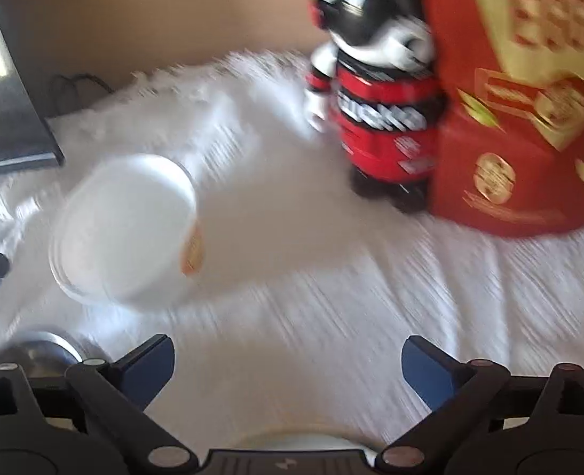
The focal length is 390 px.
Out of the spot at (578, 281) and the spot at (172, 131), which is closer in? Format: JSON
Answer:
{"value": "spot at (578, 281)"}
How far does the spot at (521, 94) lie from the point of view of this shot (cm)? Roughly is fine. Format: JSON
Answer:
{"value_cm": 21}
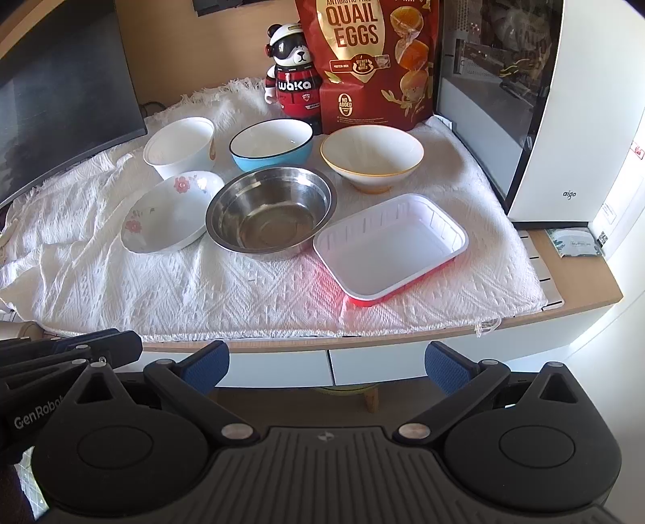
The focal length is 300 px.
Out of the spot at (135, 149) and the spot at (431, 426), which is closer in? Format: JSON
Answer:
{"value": "spot at (431, 426)"}
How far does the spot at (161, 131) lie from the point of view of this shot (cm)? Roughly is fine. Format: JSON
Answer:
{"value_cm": 49}
